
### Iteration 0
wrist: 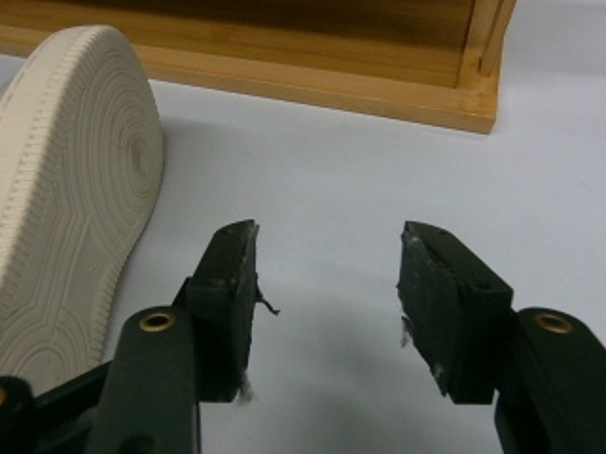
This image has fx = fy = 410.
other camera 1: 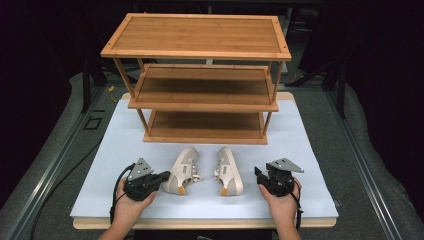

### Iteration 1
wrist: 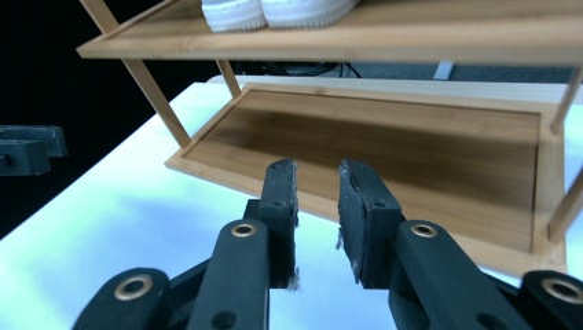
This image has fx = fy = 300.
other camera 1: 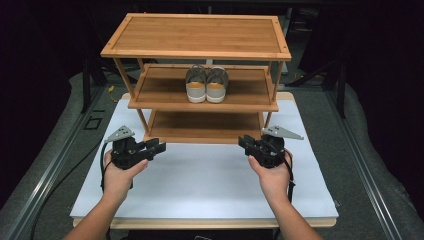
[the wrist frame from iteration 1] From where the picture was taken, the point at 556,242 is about 0.231 meters away.
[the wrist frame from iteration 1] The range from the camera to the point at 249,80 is 0.587 meters.
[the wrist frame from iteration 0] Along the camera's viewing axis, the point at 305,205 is 0.181 meters out.
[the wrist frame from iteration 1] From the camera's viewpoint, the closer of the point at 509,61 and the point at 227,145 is the point at 509,61.
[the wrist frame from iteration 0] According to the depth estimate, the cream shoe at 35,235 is 0.107 meters from the camera.
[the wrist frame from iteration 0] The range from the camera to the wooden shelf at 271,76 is 0.227 meters.
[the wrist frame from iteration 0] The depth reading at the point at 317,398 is 0.132 meters.
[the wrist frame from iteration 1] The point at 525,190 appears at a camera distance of 0.273 meters.
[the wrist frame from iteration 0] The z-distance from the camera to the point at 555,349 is 0.062 meters.
